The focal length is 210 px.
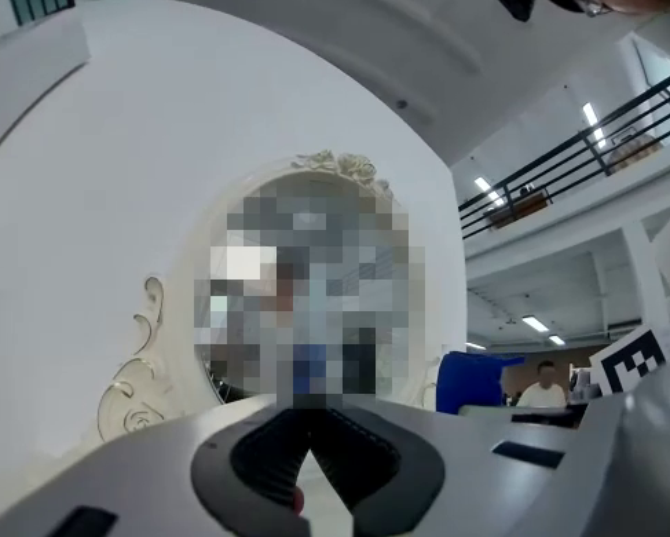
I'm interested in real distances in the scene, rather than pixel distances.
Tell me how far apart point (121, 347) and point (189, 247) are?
191mm

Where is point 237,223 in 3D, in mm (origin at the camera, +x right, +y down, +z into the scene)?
(-172, -83, 343)

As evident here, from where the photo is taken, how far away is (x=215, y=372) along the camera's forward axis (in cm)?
26.0

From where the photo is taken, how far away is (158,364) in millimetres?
218

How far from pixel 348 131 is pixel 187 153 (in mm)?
461

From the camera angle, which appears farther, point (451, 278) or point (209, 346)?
point (451, 278)

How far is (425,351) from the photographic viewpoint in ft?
1.47

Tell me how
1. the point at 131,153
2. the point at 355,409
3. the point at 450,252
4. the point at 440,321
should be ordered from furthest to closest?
the point at 450,252 > the point at 440,321 > the point at 131,153 > the point at 355,409

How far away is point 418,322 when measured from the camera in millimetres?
467

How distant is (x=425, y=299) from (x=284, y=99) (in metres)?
0.67

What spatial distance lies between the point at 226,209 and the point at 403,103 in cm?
454.4

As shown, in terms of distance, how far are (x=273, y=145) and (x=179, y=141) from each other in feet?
0.67

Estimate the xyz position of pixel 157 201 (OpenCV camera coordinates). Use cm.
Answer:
(-30.3, -12.5, 27.9)

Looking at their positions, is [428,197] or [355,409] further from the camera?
[428,197]

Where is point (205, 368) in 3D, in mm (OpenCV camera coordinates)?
(-194, 151, 255)

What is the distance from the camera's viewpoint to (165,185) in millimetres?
293

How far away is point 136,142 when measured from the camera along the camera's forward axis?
0.934ft

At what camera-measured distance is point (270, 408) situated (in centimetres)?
7.7

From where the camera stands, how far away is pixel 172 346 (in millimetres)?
235

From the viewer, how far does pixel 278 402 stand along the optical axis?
0.272 ft

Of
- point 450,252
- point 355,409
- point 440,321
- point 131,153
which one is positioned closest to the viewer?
point 355,409

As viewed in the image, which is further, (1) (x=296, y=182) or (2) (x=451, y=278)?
(2) (x=451, y=278)

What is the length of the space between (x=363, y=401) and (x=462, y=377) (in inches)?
5.18
